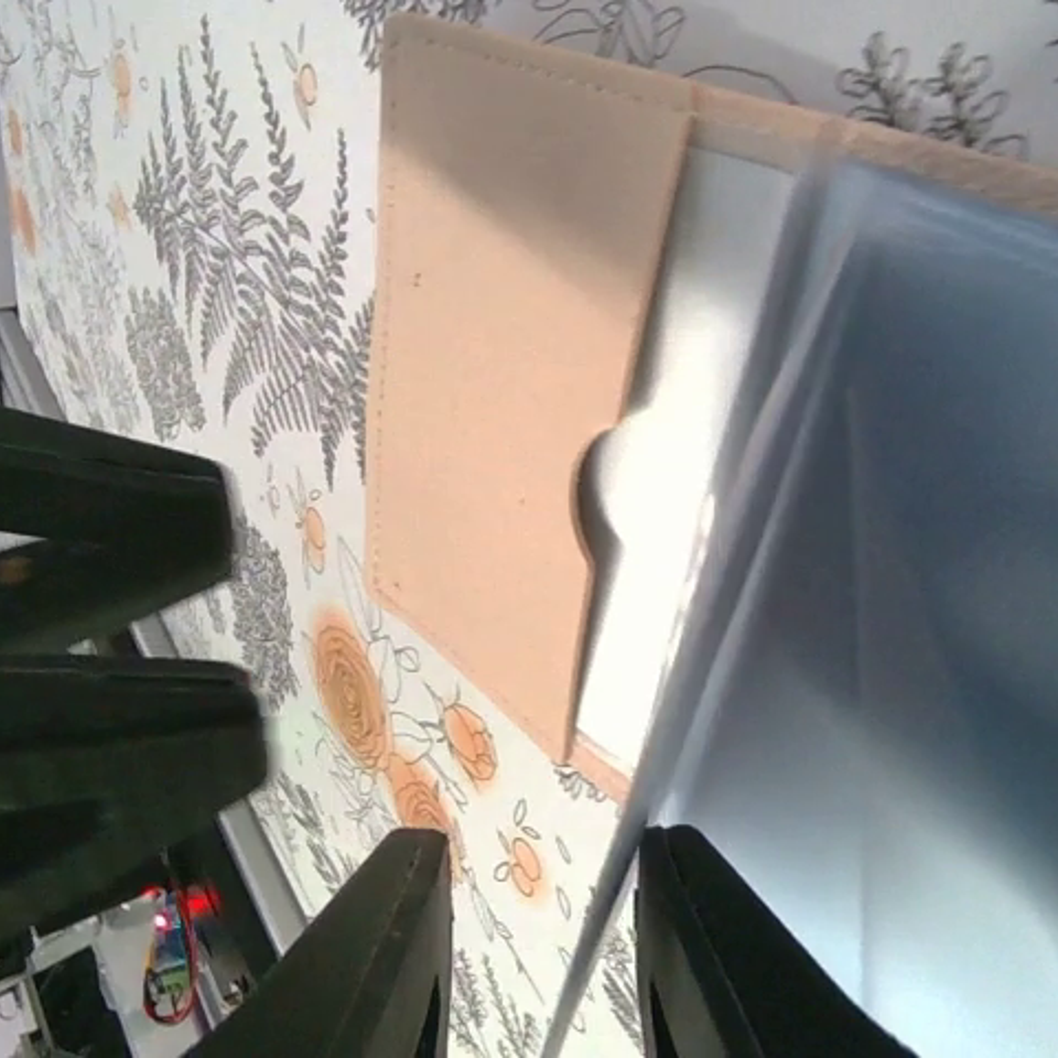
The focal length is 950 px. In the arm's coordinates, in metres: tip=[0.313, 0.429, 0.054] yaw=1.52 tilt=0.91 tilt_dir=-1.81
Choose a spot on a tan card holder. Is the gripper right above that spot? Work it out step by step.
Tan card holder: pixel (536, 133)
Spot straight below the gripper: (800, 753)
Error right in the picture ≈ -0.047 m
Error up in the picture ≈ 0.075 m
Picture right, in the arm's axes = (cos(yaw), sin(yaw)) = (cos(1.52), sin(1.52)) = (0.051, 0.999)
Picture up, in the arm's axes = (-sin(yaw), cos(yaw)) = (-0.999, 0.051)
Move = error right × picture right + error up × picture up = -0.047 × (0.051, 0.999) + 0.075 × (-0.999, 0.051) = (-0.077, -0.043) m
Goal = tip + move = (0.313, 0.429) + (-0.077, -0.043) = (0.236, 0.386) m
Length of the move = √((-0.077)² + (-0.043)²) = 0.088 m
Lined up (within 0.02 m)? 0.088 ≥ 0.02, so no
